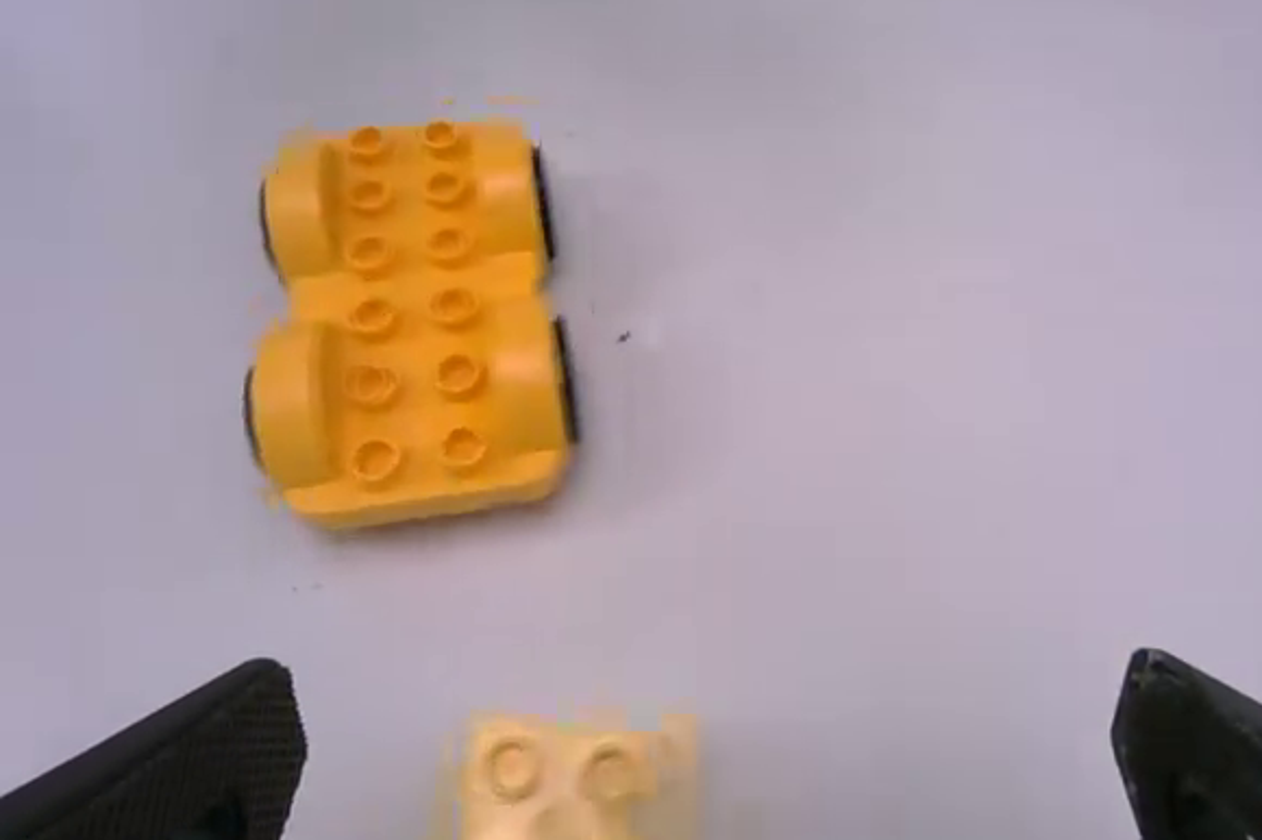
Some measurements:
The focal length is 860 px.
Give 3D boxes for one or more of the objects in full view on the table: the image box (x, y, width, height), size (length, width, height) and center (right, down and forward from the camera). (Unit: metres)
1. yellow toy car base: [244, 122, 330, 405], [0.090, 0.056, 0.033], [-0.044, -0.022, 0.183] m

